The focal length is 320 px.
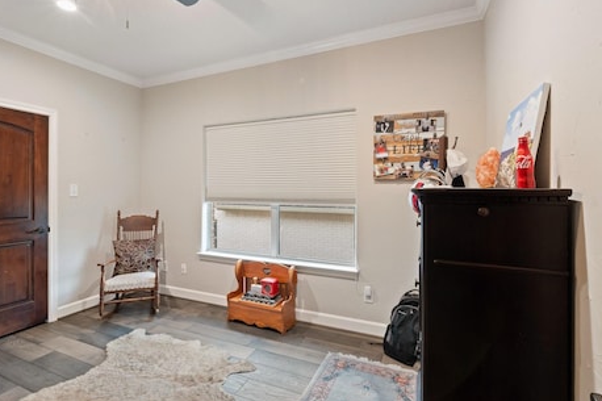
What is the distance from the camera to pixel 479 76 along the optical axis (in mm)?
2532

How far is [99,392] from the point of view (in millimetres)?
2018

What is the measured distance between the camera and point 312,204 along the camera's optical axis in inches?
124

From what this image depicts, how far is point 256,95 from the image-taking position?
3.30 m

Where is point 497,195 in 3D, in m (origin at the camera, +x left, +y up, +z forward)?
(-0.61, 0.02, 1.03)

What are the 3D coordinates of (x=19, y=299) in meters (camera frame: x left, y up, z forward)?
(2.55, -0.89, 2.82)

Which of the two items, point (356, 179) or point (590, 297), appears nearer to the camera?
point (590, 297)

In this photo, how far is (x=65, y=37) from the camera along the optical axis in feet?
9.11

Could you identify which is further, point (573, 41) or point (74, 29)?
point (74, 29)

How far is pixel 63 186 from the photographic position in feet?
10.2

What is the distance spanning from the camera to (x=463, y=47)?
2.56 m

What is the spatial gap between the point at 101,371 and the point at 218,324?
1.04m

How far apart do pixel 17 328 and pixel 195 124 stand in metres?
2.54

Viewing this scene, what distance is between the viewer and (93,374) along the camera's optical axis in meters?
2.20

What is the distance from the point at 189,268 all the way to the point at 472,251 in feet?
10.7

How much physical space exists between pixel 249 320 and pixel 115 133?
8.48 ft

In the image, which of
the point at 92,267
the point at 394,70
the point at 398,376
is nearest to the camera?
the point at 398,376

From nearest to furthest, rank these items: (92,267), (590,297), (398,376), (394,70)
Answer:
(590,297) → (398,376) → (394,70) → (92,267)

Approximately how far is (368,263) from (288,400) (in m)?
1.31

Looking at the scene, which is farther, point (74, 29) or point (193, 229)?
point (193, 229)

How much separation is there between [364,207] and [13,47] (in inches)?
135

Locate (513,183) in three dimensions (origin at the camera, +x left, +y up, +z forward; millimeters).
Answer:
(-827, 69, 1303)

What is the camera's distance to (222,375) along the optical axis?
7.35 feet
